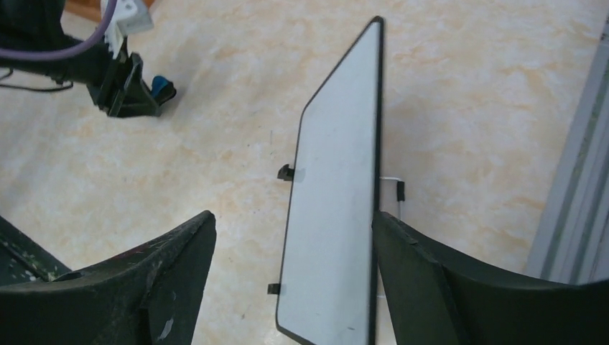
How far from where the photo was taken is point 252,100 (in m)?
0.519

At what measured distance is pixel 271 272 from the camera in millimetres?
423

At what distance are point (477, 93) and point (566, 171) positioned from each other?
14.7 centimetres

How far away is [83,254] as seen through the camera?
0.507 m

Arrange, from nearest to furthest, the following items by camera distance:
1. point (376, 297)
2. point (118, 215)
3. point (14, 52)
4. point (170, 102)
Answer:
1. point (376, 297)
2. point (14, 52)
3. point (118, 215)
4. point (170, 102)

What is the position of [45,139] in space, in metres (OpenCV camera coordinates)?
(-0.519, -0.071, 0.614)

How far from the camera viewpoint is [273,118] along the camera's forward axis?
1.636 feet

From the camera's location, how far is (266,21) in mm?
568

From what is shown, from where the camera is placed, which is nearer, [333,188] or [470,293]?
[470,293]

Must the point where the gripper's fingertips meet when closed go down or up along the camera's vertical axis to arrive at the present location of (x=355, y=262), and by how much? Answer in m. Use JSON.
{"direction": "down", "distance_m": 0.046}

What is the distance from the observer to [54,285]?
6.4cm

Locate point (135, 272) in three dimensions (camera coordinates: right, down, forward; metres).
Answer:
(-0.042, 0.025, 0.077)

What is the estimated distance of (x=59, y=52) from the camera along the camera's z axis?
0.355m

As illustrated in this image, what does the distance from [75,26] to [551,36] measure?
0.926 meters

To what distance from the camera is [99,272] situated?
0.252 ft

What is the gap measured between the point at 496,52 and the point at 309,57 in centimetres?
28.1

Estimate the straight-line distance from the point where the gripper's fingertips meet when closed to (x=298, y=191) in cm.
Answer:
24.6

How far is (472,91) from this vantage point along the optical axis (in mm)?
434

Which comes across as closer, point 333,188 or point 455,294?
point 455,294

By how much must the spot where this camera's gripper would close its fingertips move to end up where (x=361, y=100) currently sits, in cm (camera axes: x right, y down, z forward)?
(5.4, -8.6, 12.7)

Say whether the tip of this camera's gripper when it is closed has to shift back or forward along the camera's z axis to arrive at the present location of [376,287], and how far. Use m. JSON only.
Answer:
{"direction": "forward", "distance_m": 0.058}

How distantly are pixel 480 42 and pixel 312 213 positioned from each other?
1.201 ft

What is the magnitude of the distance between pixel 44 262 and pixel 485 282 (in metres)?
0.677

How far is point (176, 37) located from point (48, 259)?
0.463m

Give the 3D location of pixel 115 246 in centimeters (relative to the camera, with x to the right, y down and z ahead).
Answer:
(-30.5, 11.6, 49.7)

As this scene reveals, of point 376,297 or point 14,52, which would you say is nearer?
point 376,297

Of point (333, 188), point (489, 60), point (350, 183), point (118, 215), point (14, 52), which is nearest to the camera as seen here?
point (350, 183)
